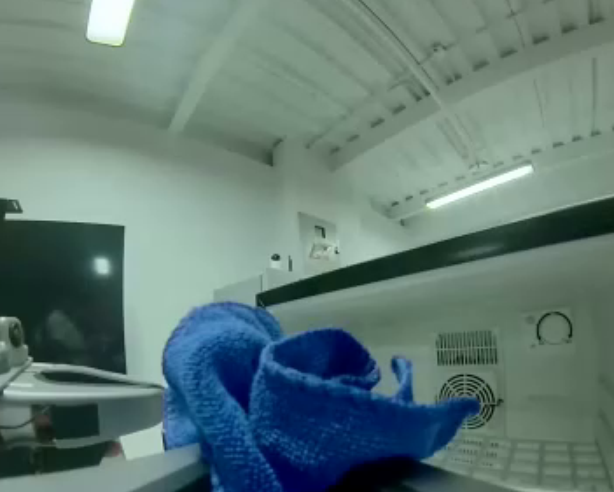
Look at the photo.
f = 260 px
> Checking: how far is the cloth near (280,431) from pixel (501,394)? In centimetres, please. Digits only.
37.3
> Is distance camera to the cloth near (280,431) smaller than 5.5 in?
yes
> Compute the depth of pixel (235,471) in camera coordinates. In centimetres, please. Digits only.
4.9
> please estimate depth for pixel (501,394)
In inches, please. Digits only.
10.8
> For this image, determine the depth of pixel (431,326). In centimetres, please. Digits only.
37.5
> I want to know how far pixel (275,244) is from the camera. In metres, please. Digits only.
2.237
